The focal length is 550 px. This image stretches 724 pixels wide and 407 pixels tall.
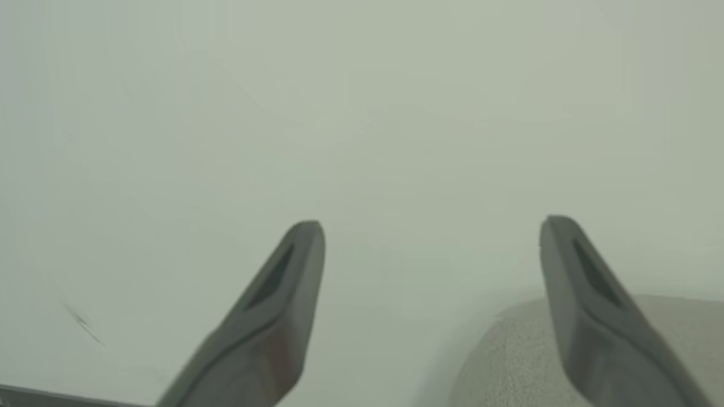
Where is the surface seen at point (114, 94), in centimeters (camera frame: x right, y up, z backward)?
(-22.8, 10.1, -52.6)

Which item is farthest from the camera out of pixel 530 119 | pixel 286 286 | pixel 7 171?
pixel 7 171

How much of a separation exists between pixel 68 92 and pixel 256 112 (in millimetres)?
186

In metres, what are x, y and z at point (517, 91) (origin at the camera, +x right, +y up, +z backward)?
(0.127, 0.092, -0.443)

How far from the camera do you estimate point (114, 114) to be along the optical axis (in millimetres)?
535

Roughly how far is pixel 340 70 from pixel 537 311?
258 millimetres

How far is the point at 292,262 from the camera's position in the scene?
0.10 metres

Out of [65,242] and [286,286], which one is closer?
[286,286]

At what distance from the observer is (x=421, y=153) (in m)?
0.49

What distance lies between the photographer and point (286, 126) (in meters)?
0.50

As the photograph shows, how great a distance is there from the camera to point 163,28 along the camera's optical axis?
19.13 inches

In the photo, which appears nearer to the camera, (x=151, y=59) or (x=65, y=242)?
(x=151, y=59)

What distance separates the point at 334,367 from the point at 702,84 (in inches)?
18.33

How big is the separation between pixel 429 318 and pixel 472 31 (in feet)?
0.96

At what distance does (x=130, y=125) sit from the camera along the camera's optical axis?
537 mm

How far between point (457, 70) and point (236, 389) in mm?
404

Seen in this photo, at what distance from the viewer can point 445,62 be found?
1.462 ft

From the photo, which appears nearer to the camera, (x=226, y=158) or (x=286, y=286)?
(x=286, y=286)

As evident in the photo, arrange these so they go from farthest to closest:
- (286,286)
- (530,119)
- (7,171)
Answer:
(7,171) > (530,119) > (286,286)

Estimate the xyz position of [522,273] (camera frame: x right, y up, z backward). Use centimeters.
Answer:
(15.6, -6.7, -52.0)

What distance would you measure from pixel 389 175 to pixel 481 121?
9.8cm

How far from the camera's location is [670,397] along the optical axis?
0.217 ft

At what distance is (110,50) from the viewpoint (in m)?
0.51
